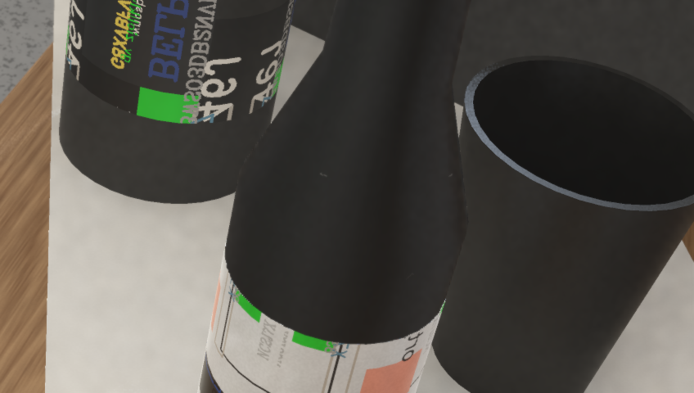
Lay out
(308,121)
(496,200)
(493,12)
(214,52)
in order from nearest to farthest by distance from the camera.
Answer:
(308,121) → (496,200) → (214,52) → (493,12)

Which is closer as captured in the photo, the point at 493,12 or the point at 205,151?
the point at 205,151

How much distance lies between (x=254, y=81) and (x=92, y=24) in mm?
66

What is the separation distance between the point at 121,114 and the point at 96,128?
1.6cm

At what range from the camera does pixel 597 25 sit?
2.001ft

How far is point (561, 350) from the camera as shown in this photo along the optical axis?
480mm

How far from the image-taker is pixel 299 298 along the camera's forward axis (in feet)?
1.104

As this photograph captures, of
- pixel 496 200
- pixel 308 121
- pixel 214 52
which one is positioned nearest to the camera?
pixel 308 121

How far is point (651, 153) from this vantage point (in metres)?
0.502

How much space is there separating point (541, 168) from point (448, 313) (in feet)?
0.225

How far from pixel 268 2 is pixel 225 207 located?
3.62 inches

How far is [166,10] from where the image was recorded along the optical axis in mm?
506

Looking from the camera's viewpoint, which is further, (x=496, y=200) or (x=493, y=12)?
(x=493, y=12)

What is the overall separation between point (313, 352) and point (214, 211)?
22.4 centimetres

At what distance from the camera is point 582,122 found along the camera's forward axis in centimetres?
51.2

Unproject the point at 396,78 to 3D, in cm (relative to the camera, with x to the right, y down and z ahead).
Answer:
(1.1, -2.7, 31.3)

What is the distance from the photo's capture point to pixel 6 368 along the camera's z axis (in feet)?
1.545

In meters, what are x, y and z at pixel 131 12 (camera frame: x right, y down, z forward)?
(-0.080, -0.068, 0.510)

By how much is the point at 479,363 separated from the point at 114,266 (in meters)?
0.142

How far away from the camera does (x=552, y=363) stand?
1.592 feet

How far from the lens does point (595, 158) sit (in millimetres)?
516

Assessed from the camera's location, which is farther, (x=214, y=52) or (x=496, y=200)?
(x=214, y=52)

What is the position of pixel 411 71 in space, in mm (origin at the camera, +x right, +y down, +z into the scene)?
(15, -28, 312)
